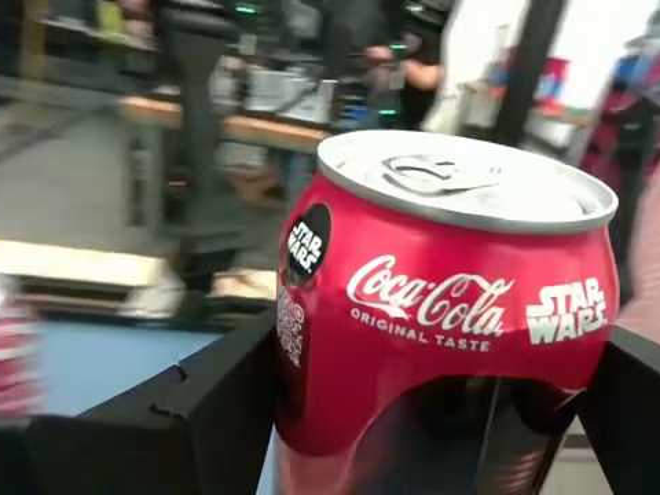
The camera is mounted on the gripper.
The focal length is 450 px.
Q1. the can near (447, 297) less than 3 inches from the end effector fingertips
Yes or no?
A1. yes

